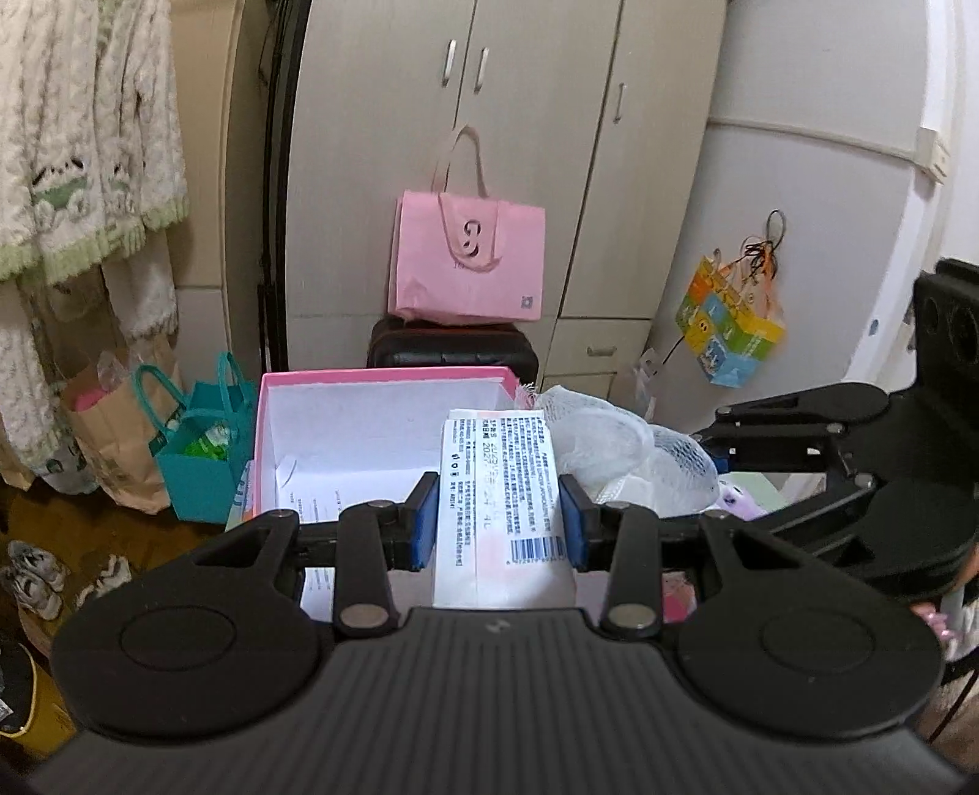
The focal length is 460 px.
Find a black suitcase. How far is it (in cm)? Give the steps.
Position in the image: (399, 343)
Edges: (371, 338), (536, 355)
Apparent size = √((536 − 371)² + (355 − 338)²) = 166 px
Real size ≈ 35.3 cm
Distance from the camera = focal length × real size / apparent size = 460 × 35.3 / 166 = 97.8 cm
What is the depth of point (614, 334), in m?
1.318
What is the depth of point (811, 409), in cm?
16.7
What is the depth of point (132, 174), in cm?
60.8
